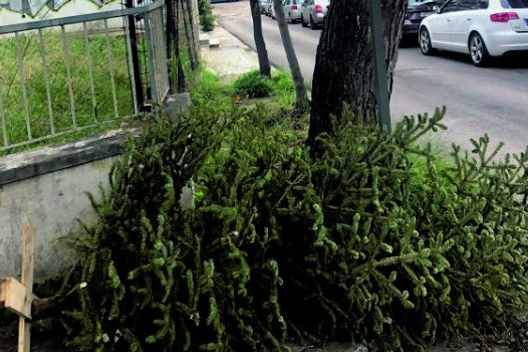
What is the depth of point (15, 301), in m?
3.102
